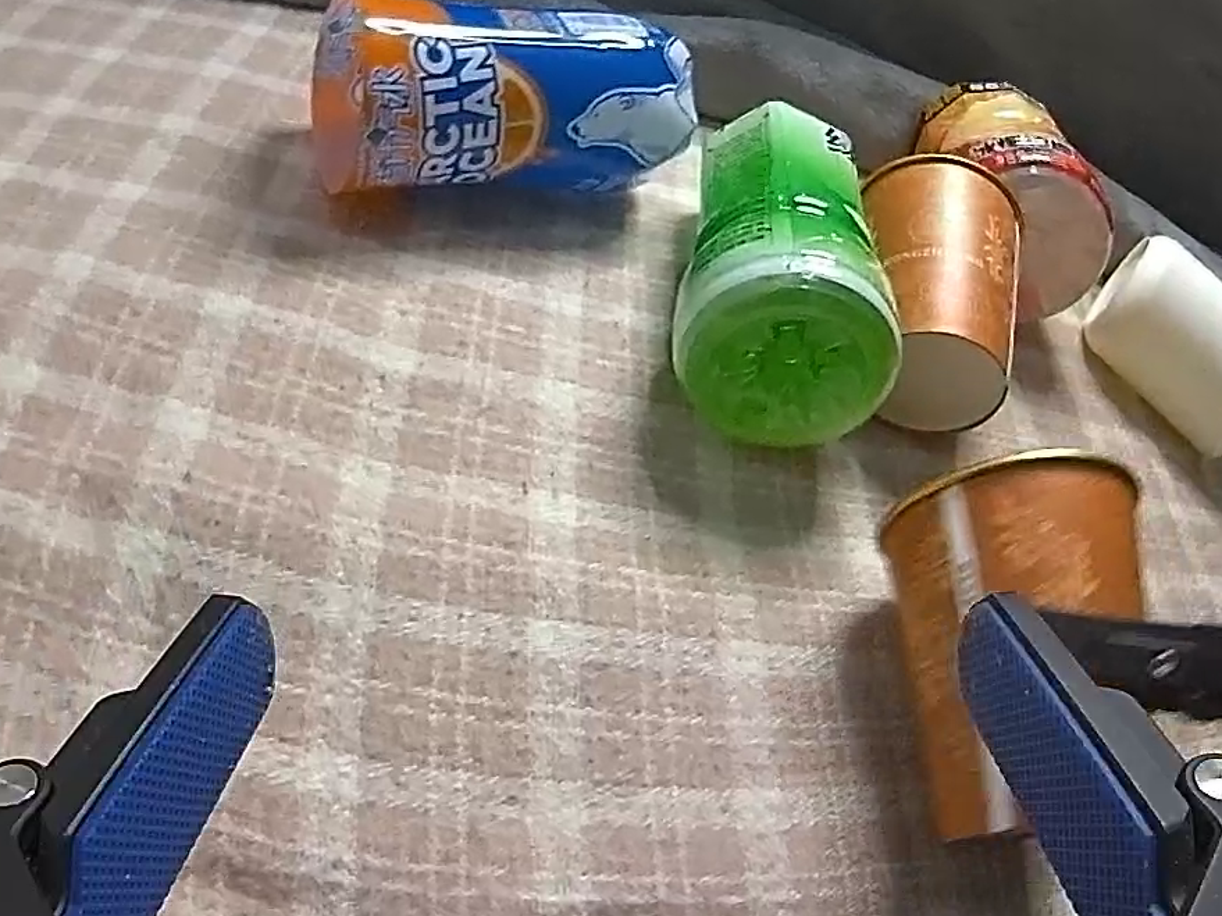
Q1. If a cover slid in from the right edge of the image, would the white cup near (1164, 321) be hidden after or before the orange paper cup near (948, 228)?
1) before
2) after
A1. 1

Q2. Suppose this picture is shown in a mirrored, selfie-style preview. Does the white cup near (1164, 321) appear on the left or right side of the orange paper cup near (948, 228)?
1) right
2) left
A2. 2

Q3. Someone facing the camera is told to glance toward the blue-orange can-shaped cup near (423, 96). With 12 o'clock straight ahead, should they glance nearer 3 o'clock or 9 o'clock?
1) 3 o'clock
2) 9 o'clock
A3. 1

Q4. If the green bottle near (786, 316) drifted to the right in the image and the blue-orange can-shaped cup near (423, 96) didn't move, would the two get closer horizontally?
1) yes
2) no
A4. 2

